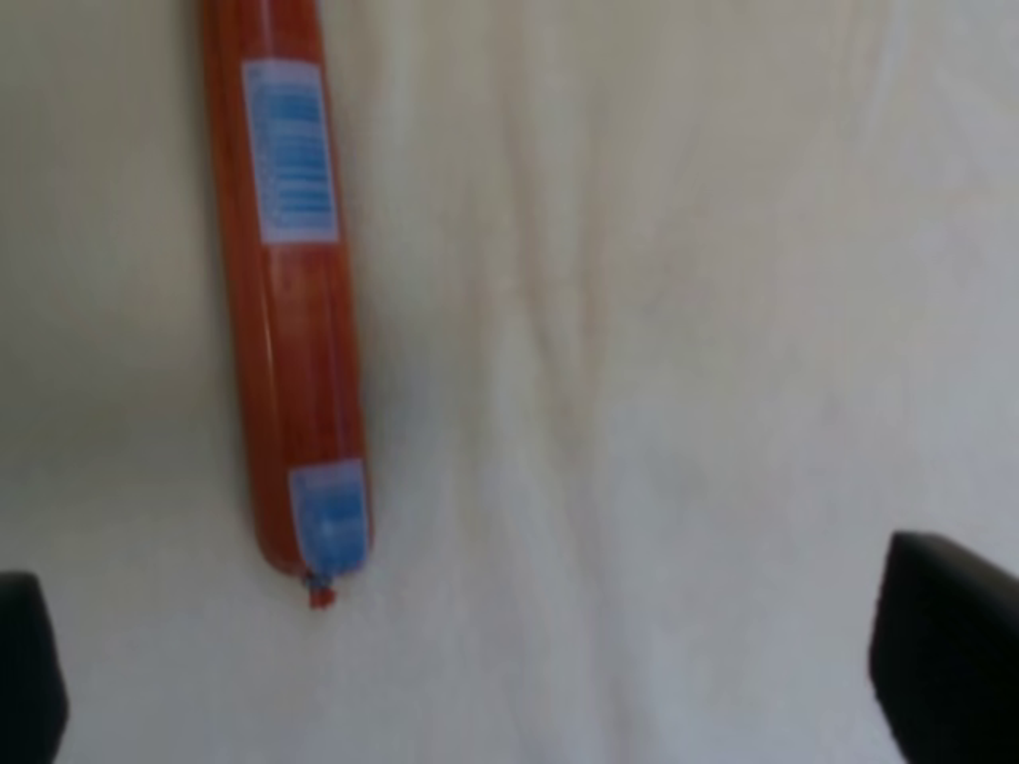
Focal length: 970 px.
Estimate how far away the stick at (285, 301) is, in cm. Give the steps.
Real size ≈ 2.7 cm
Edges: (230, 307), (350, 294)
Size in pixels = √((350 − 230)² + (307 − 294)²) = 121 px
Depth = focal length × real size / size in pixels = 970 × 2.7 / 121 = 21.6 cm
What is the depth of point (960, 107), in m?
0.25
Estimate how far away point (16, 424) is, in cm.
23.5
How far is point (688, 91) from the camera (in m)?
0.24
